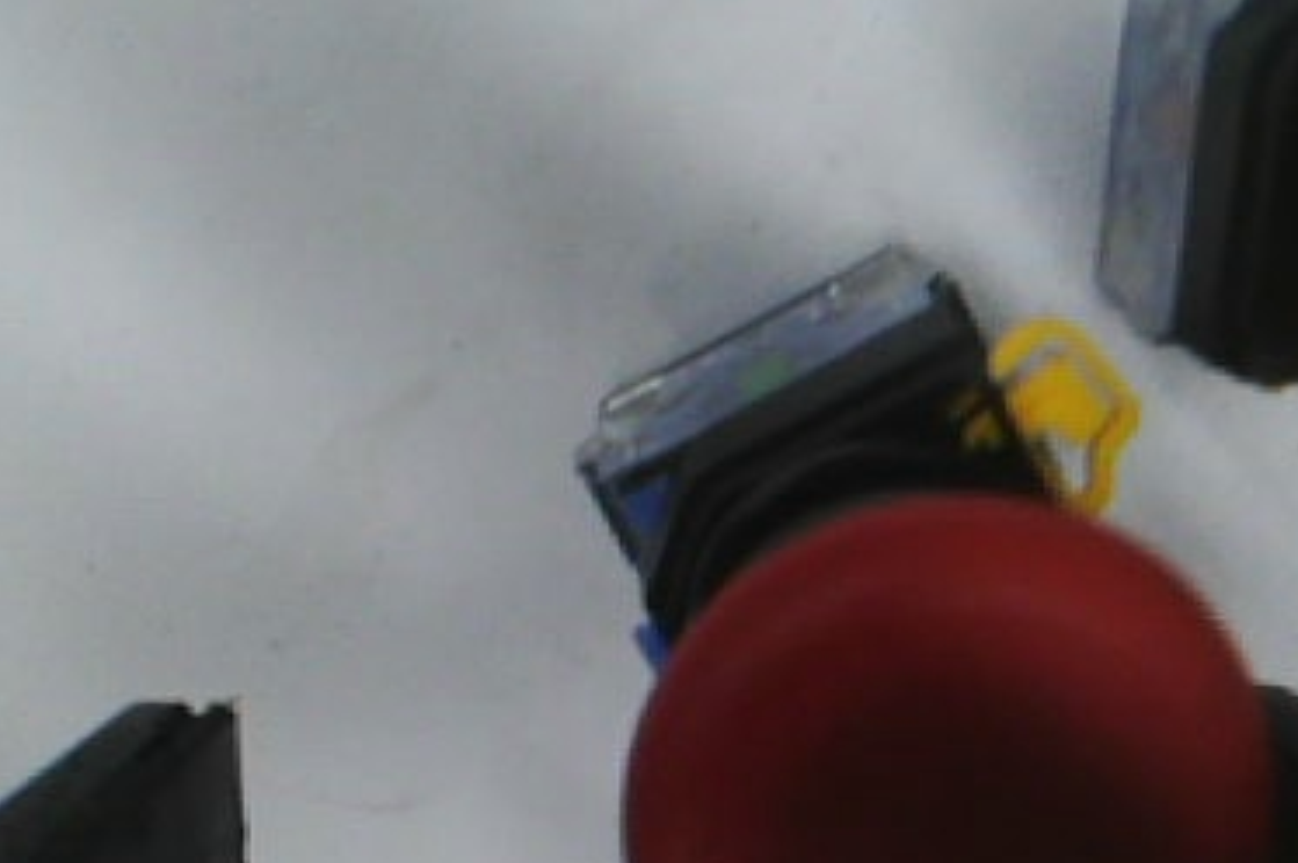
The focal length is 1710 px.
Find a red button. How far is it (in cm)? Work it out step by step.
Location: (948, 774)
Edges: (628, 807), (1268, 807)
Size in the image = 1268 − 628 = 640 px
Actual size ≈ 3.8 cm
Depth = focal length × actual size ÷ size in the image = 1710 × 3.8 ÷ 640 = 10.2 cm
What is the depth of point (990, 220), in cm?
16.4
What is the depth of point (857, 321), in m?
0.15
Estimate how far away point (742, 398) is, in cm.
14.7
